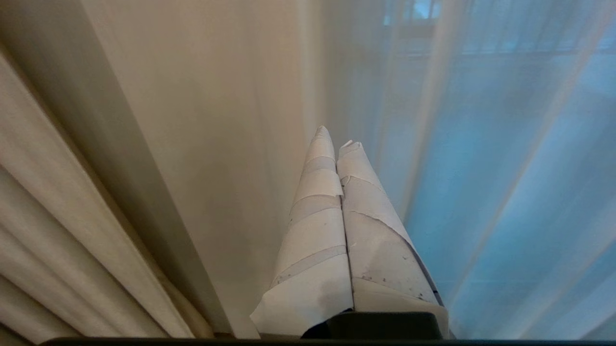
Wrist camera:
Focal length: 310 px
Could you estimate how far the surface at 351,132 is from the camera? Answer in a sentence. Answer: The depth of the surface at 351,132 is 22.5 inches.
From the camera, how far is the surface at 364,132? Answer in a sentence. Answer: In this image, the depth of the surface at 364,132 is roughly 22.4 inches.
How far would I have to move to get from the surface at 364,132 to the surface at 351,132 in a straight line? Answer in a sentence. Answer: Between the surface at 364,132 and the surface at 351,132, the distance is 0.9 inches.
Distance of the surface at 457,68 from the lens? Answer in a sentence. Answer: From the lens, the surface at 457,68 is about 20.6 inches away.
